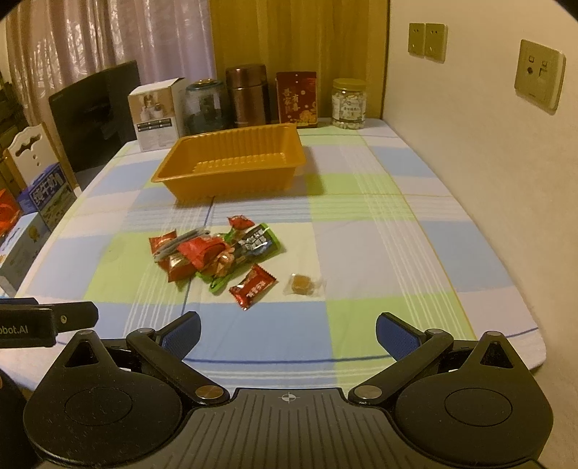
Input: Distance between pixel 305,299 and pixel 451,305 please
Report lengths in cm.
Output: 18.7 cm
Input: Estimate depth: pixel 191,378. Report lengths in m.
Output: 0.062 m
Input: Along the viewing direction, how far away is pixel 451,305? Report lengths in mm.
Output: 291 mm
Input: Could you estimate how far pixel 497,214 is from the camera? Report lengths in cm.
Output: 34.0 cm
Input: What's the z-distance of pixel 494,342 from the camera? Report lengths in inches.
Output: 2.7 in
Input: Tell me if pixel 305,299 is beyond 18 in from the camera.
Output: no
